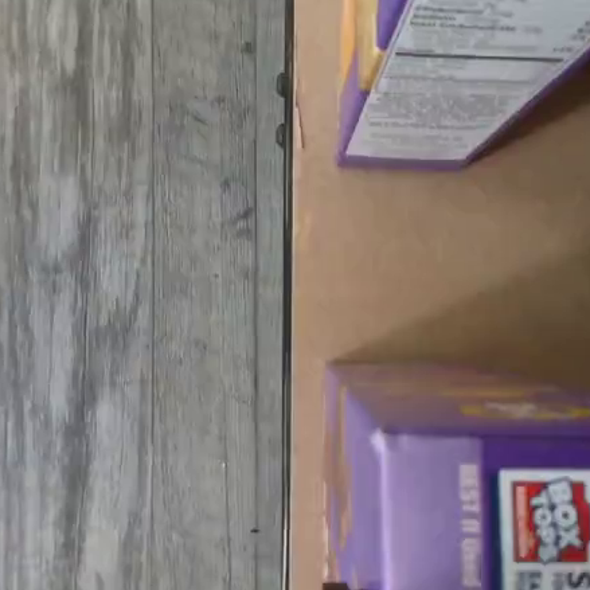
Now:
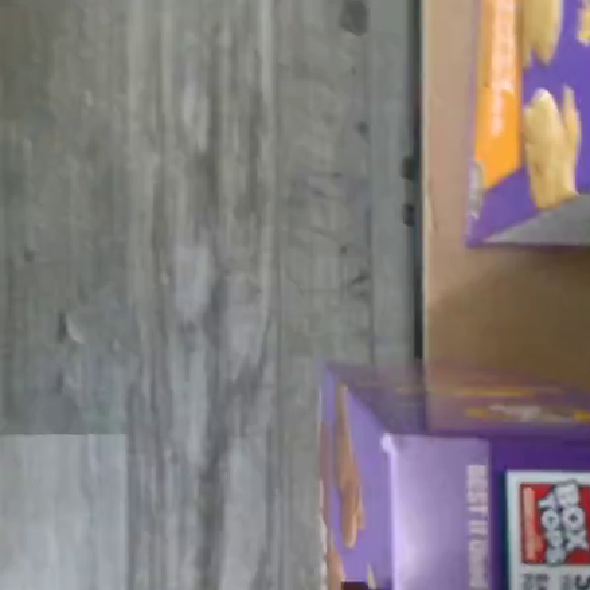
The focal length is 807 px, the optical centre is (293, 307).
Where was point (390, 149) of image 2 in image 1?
[278, 73]
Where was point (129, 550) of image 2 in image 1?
out of view
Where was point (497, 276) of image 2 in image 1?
[372, 198]
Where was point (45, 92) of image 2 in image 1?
out of view
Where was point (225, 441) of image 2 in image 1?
[92, 392]
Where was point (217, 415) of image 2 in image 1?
[83, 363]
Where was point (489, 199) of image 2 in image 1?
[343, 97]
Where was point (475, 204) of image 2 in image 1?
[339, 112]
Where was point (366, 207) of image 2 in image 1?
[251, 136]
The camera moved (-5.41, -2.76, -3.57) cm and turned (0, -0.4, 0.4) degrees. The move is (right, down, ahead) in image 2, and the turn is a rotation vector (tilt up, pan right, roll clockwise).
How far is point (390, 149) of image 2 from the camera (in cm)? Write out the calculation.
In image 1: (278, 73)
Lens distortion: small
Without the rotation = (278, 73) rotated by (0, 0.4, -0.4) degrees = (282, 73)
Shift in x = 282 - 390 = -108 px
Pixels from centre = 282 - 293 = -11 px
Depth = (focal length * move right - pixels from centre * move ahead) / shift = (807 * (-5.41) - (-11) * (-3.57)) / (-108) = (-4365.87 - 39.27) / (-108) = -4405.14 / (-108) = 40.8 cm
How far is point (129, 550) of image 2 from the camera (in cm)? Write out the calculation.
In image 1: out of view, so can't triangulate
Depth by eye ≈ 40.0 cm
